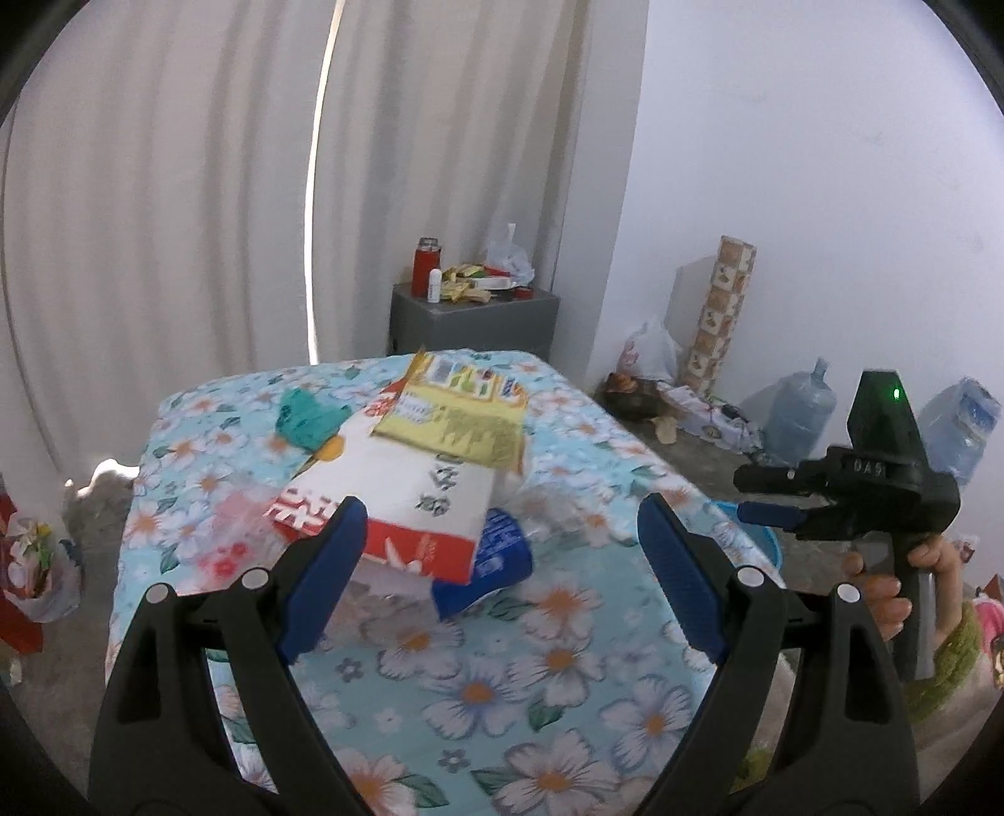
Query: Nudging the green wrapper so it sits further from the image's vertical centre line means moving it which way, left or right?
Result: left
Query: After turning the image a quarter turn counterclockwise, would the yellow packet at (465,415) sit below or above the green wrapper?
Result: above
